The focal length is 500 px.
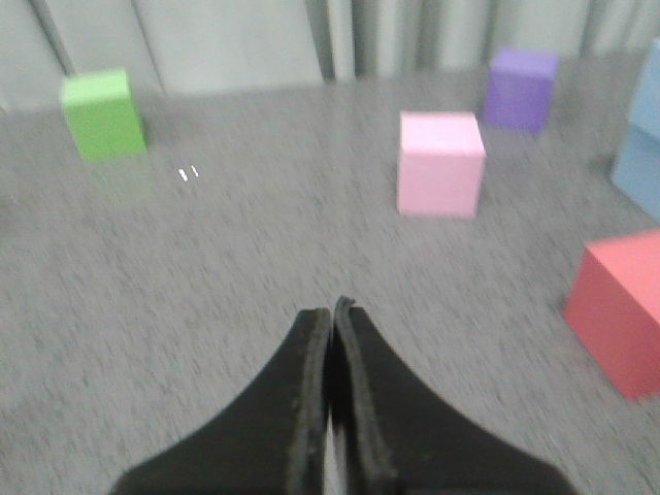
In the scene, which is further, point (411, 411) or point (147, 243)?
point (147, 243)

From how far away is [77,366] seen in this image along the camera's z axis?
1.023ft

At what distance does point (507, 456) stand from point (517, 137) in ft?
1.637

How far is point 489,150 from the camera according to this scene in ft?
1.644

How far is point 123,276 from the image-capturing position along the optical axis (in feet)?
1.227

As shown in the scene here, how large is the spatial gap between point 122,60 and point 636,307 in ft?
1.838

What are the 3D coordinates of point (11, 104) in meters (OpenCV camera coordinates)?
(-0.372, -0.140, 0.595)

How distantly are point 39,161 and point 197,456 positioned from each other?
53.6cm

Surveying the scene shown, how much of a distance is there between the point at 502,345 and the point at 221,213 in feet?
0.809

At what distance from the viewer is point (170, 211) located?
436 mm

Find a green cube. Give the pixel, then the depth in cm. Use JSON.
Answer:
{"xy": [101, 114], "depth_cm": 48.5}

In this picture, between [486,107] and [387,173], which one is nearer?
[387,173]

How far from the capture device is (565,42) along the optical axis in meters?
0.669

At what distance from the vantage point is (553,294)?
347 millimetres

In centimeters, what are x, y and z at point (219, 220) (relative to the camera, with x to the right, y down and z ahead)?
(-9.4, -0.4, 42.4)

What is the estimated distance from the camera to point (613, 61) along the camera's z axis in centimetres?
65.8

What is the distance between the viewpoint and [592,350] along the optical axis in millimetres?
305

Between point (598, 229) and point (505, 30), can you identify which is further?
point (505, 30)
